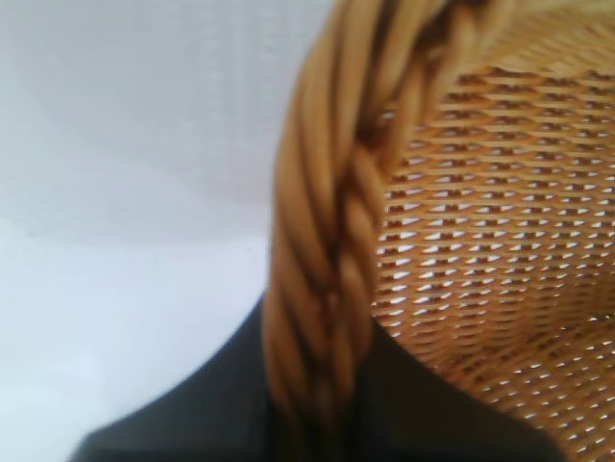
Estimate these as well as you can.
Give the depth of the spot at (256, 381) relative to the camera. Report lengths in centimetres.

7.6 centimetres

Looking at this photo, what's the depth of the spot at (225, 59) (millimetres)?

219 millimetres

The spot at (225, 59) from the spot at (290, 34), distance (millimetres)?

32 millimetres

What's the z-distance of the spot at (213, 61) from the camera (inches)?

8.6 inches

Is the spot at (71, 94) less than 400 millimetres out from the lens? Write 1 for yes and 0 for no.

1

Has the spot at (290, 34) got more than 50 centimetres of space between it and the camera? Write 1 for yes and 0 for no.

0

